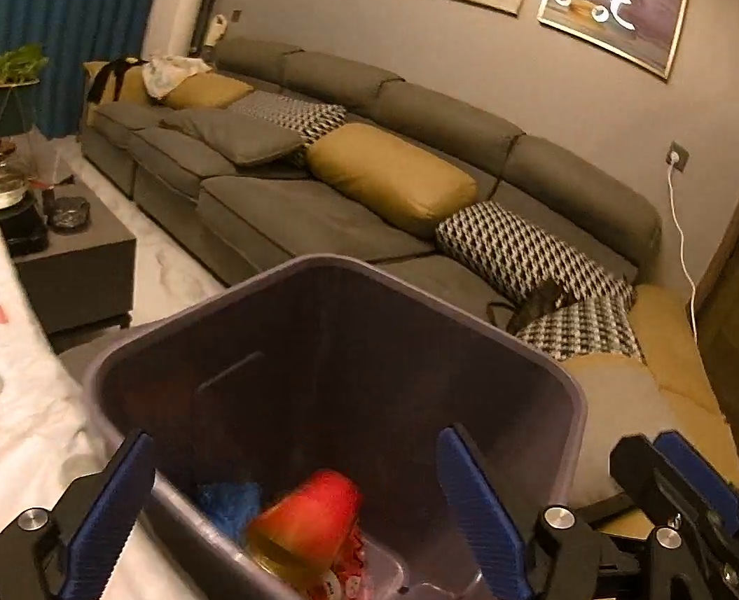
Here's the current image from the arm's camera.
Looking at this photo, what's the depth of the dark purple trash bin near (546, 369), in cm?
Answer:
27.5
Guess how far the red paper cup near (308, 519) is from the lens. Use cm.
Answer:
27.3
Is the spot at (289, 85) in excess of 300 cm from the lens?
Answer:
No.
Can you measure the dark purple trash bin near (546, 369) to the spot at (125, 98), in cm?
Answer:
257.8
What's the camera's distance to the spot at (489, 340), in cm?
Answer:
29.2
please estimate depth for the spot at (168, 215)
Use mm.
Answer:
1529
